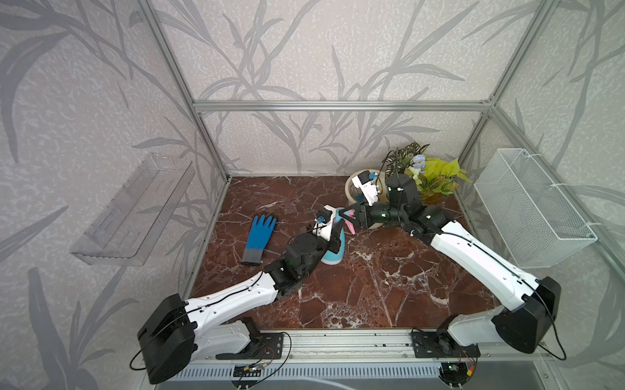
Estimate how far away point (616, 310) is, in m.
0.569
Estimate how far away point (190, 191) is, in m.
0.987
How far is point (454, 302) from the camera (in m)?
0.844
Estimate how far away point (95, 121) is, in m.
0.588
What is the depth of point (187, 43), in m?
0.804
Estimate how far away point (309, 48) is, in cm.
82.5
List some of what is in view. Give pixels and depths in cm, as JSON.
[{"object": "blue gardening glove", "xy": [261, 229], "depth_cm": 100.9}, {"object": "white wire mesh basket", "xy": [540, 231], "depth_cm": 62.2}]
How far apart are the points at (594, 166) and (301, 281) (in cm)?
80.8
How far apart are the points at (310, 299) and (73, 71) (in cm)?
87.7
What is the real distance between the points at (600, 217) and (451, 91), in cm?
61.1
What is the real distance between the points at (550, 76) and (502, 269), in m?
0.687
